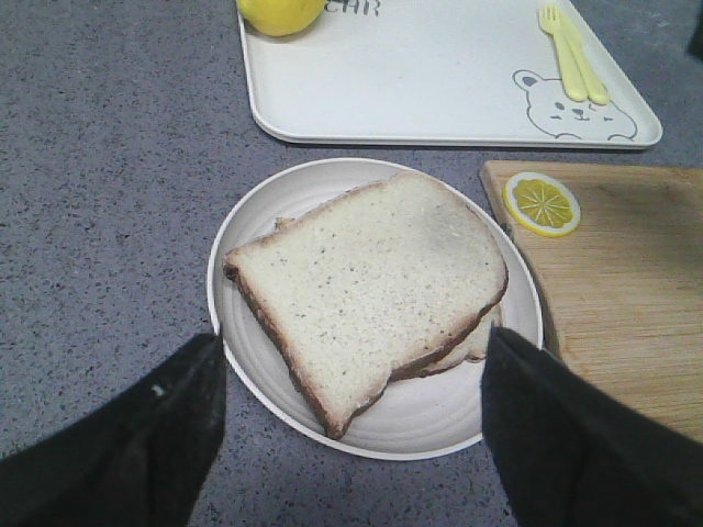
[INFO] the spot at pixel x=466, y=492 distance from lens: 282 millimeters.
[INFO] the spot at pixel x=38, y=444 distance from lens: 72 millimeters.
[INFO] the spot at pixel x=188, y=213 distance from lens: 346 millimeters.
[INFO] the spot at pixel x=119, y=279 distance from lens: 308 millimeters.
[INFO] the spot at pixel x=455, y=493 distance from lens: 281 millimeters.
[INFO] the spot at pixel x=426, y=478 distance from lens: 282 millimeters.
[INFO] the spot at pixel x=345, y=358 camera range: 266 millimeters.
